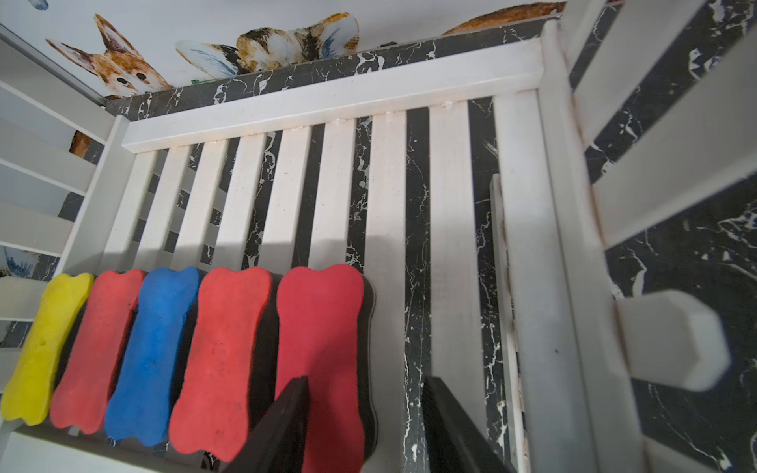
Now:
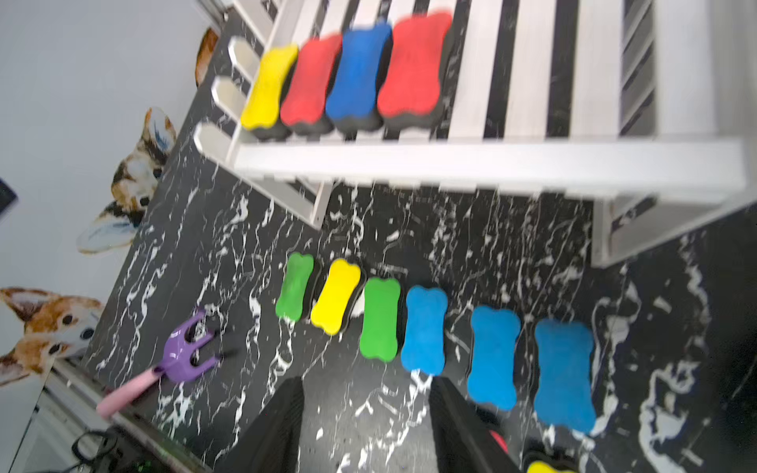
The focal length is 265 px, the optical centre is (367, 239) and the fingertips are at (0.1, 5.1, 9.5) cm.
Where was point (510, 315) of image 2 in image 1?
out of view
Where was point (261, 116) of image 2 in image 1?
[27, 406]
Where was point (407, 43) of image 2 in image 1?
[216, 319]
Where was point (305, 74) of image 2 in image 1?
[91, 338]
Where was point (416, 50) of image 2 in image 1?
[225, 338]
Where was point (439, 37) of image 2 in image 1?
[253, 321]
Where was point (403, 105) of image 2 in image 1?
[200, 444]
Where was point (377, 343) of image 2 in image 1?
out of view
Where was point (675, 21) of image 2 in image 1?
[534, 315]
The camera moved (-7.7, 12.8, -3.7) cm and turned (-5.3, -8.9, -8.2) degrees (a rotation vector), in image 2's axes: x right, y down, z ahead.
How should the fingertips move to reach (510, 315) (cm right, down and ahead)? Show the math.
In image 1: out of view, so can't triangulate
Estimated depth ≈ 22.2 cm
Right of the camera ≈ 12.1 cm
Down from the camera ≈ 6.0 cm
Offset = (right, down, depth) - fingertips = (12.1, 6.0, 22.2) - (0.1, 5.1, 9.5) = (12.0, 0.9, 12.7) cm
Between the fingers? no
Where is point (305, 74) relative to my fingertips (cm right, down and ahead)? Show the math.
In image 1: (91, 338)
Lens distortion: small, but non-square pixels can throw off triangulation
Estimated depth ≈ 19.5 cm
Right of the camera ≈ -4.5 cm
Down from the camera ≈ -11.4 cm
Offset = (right, down, depth) - fingertips = (-4.5, -11.4, 19.5) - (0.1, 5.1, 9.5) = (-4.6, -16.5, 10.0) cm
Between the fingers? no
